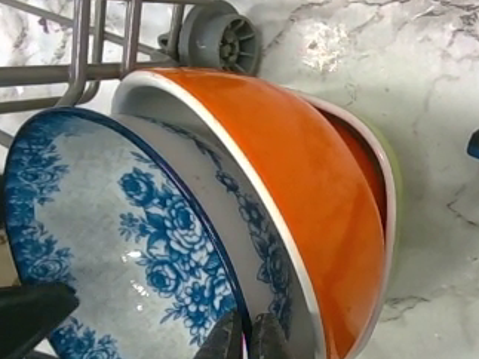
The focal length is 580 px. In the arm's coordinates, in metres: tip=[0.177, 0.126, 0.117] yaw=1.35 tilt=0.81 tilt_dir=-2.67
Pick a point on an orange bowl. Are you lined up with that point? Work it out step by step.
Orange bowl: at (310, 184)
Where the gripper would land if lowered straight down: (411, 236)
Offset right in the picture ≈ 0.005 m, ignoring height (the point only appears left of the landing spot because of the viewpoint)
Offset up in the picture ≈ 0.033 m
Picture right, in the arm's axes = (cos(yaw), sin(yaw)) = (cos(1.35), sin(1.35)) = (0.219, 0.976)
Picture up, in the arm's axes = (-sin(yaw), cos(yaw)) = (-0.976, 0.219)
Move = offset right × picture right + offset up × picture up = 0.005 × (0.219, 0.976) + 0.033 × (-0.976, 0.219) = (-0.031, 0.012) m
Goal = tip + move = (0.177, 0.126) + (-0.031, 0.012) = (0.146, 0.138) m
Distance to move = √((-0.031)² + 0.012²) = 0.033 m
Lined up (within 0.02 m)? 0.033 ≥ 0.02, so no
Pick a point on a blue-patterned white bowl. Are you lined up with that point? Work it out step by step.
Blue-patterned white bowl: at (103, 218)
Where the gripper would land if lowered straight down: (411, 236)
Offset right in the picture ≈ -0.086 m
Offset up in the picture ≈ 0.013 m
Picture right, in the arm's axes = (cos(yaw), sin(yaw)) = (cos(1.35), sin(1.35)) = (0.219, 0.976)
Picture up, in the arm's axes = (-sin(yaw), cos(yaw)) = (-0.976, 0.219)
Move = offset right × picture right + offset up × picture up = -0.086 × (0.219, 0.976) + 0.013 × (-0.976, 0.219) = (-0.032, -0.081) m
Goal = tip + move = (0.177, 0.126) + (-0.032, -0.081) = (0.145, 0.045) m
Distance to move = √((-0.032)² + (-0.081)²) = 0.087 m
Lined up (within 0.02 m)? 0.087 ≥ 0.02, so no
